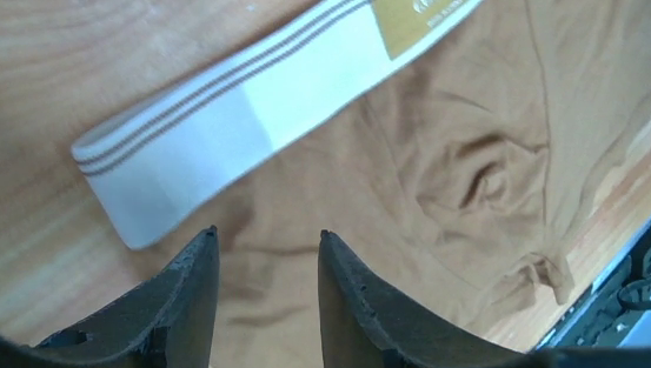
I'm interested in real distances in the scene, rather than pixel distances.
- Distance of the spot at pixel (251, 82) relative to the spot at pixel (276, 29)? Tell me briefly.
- Best guess: 0.018 metres.
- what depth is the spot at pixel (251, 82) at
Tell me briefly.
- 0.159 metres.
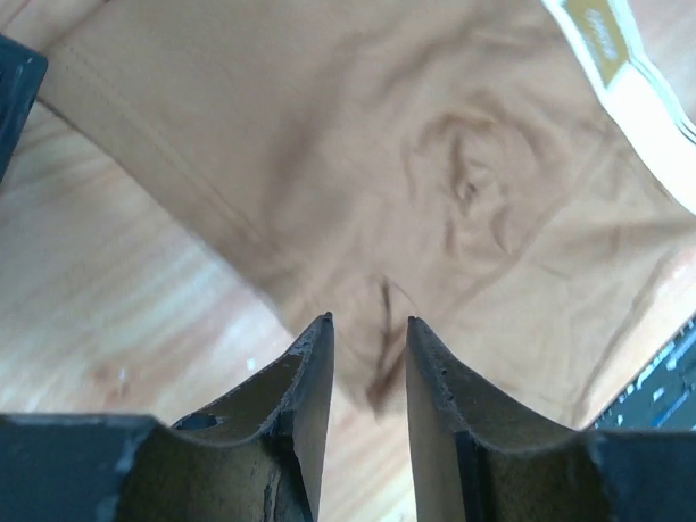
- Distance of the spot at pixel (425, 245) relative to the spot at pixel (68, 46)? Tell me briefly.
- Best guess: 0.157 metres.
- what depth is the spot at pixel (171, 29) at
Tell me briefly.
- 0.164 metres.
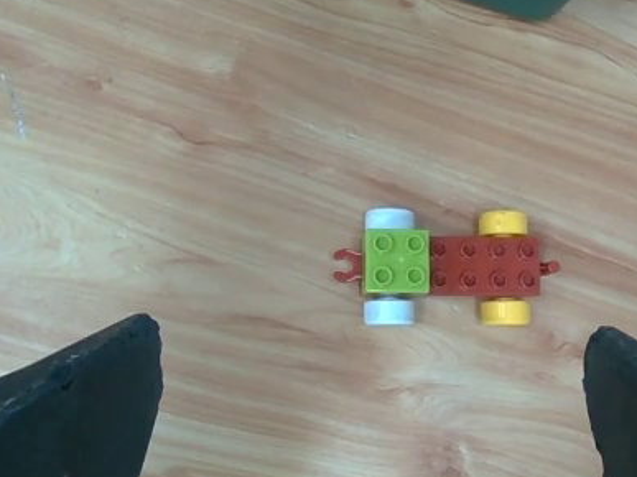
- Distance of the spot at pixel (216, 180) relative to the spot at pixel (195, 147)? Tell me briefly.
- Best guess: 0.022 metres.
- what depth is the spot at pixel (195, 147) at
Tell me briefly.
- 0.400 metres.
